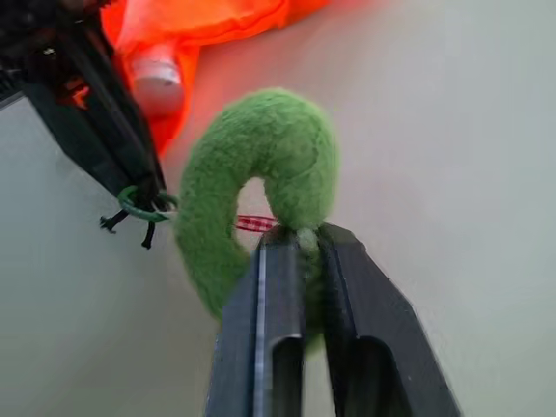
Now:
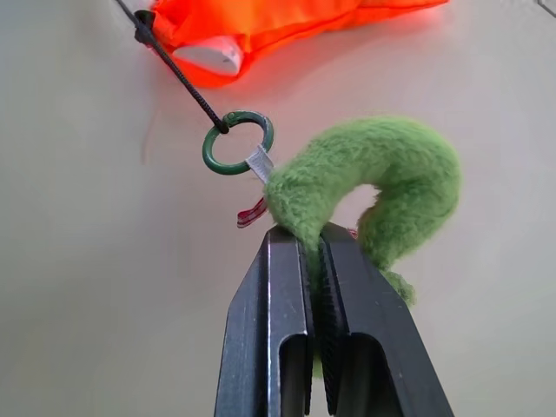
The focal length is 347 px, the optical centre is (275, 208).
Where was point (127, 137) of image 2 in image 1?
hidden
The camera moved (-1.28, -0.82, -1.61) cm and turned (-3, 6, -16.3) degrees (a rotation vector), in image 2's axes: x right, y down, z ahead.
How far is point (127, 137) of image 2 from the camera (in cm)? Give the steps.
In image 1: hidden, so can't triangulate
Estimated depth ≈ 17.0 cm
